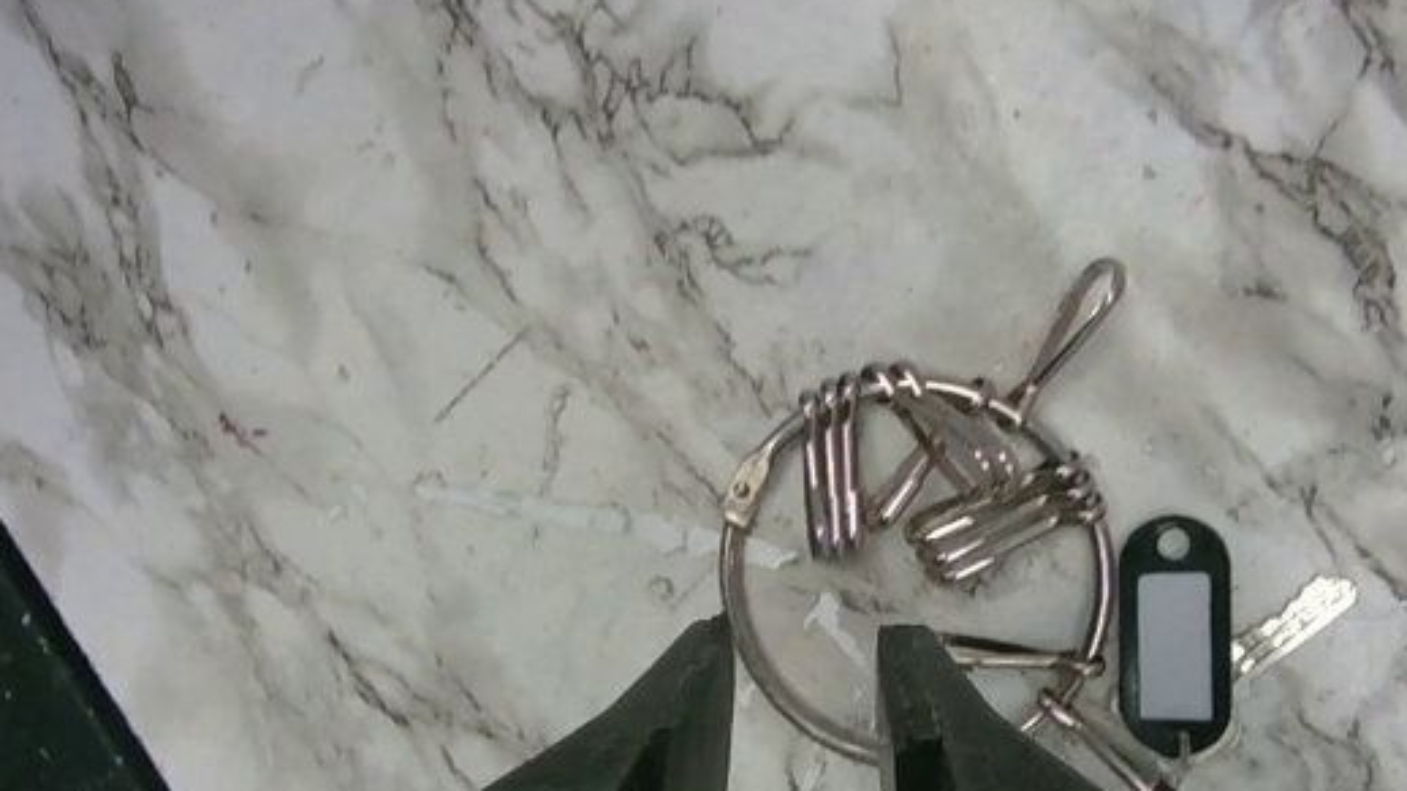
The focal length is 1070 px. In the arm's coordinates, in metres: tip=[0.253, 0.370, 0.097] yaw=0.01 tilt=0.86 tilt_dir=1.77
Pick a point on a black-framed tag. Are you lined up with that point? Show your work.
Black-framed tag: pixel (1172, 642)
Spot straight below the gripper: (897, 580)
Gap right in the image ~ 0.057 m
Gap up in the image ~ -0.012 m
Image right, in the arm's axes = (cos(yaw), sin(yaw)) = (cos(0.01), sin(0.01)) = (1.000, 0.010)
Image up, in the arm's axes = (-sin(yaw), cos(yaw)) = (-0.010, 1.000)
Move = gap right * image right + gap up * image up = 0.057 * (1.000, 0.010) + (-0.012) * (-0.010, 1.000) = (0.057, -0.011) m
Target = tip + move = (0.253, 0.370) + (0.057, -0.011) = (0.310, 0.359) m
Distance to move = sqrt(0.057**2 + (-0.011)**2) = 0.058 m
Lined up (within 0.02 m)? 0.058 >= 0.02, so no
